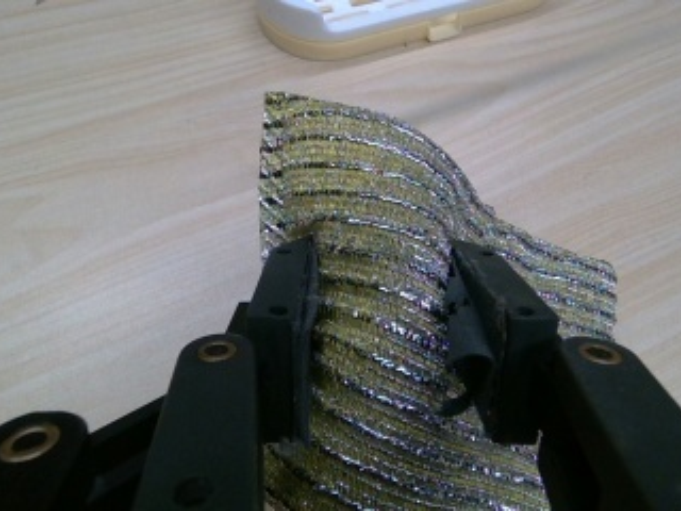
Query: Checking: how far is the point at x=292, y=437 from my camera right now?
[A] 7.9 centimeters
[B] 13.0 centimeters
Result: [A]
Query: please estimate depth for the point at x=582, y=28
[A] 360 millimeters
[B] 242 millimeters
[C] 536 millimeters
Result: [B]
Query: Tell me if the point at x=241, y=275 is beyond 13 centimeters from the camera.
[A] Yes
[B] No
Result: [A]
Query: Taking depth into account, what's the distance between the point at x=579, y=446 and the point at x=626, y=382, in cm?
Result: 1.1 centimeters
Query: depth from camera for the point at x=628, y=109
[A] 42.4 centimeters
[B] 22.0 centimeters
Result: [B]
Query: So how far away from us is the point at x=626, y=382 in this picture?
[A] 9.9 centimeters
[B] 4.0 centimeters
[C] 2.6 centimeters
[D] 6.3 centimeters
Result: [D]
